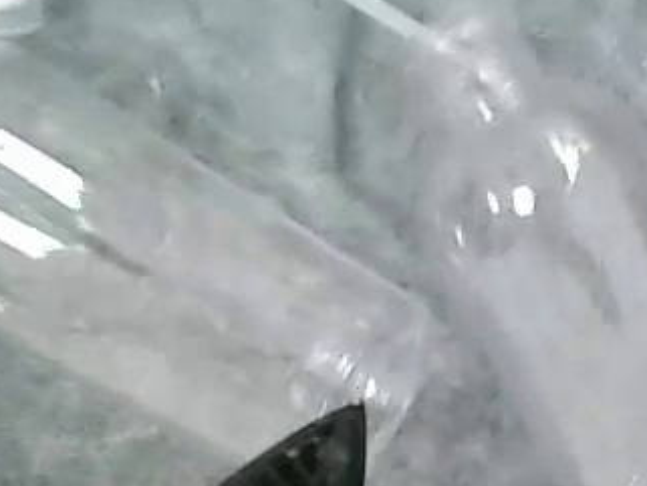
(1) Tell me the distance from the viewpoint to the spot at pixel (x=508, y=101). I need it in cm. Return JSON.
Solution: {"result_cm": 16.7}
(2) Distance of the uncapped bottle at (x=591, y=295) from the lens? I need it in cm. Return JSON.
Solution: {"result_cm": 18.0}
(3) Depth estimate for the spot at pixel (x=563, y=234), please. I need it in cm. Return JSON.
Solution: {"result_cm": 17.6}
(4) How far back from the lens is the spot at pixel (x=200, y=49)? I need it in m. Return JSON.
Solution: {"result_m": 0.165}
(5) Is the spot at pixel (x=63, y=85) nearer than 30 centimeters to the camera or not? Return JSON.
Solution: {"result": true}
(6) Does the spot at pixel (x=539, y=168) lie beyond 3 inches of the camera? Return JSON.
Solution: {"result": true}
